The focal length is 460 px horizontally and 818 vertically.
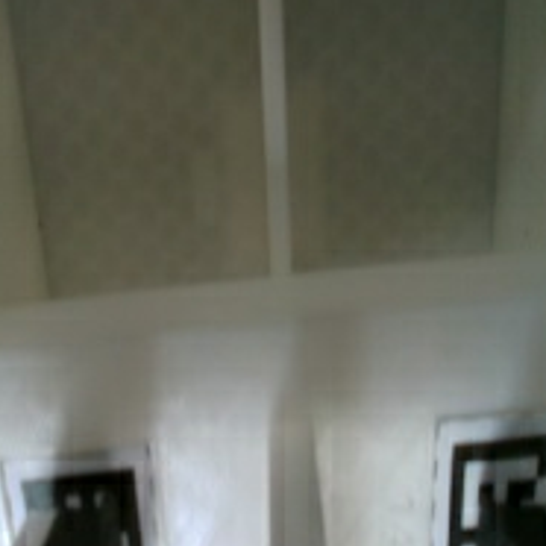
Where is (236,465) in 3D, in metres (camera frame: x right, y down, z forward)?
(-0.006, 0.018, 0.078)

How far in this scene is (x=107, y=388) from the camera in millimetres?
71

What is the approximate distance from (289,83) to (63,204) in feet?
0.209

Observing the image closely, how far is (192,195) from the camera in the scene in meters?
0.127

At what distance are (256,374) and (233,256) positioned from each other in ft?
0.181

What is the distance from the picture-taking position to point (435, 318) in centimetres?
7.5

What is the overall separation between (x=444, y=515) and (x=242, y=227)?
68 millimetres

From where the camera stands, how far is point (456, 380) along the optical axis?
7.8 cm

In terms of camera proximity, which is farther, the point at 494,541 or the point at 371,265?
the point at 371,265

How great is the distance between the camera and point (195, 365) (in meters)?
0.073

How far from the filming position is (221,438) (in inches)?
3.02

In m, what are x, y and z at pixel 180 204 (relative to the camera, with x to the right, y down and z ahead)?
(-0.025, -0.011, 0.127)

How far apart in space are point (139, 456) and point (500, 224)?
0.346ft

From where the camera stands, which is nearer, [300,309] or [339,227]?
[300,309]

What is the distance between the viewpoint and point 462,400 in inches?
3.09

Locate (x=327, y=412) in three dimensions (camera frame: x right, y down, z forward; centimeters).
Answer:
(0.9, 1.3, 7.9)

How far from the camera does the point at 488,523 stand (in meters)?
0.077

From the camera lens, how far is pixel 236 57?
120 millimetres

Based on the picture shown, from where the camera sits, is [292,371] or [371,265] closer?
[292,371]

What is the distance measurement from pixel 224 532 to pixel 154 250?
0.203 feet

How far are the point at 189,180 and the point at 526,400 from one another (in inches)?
3.34
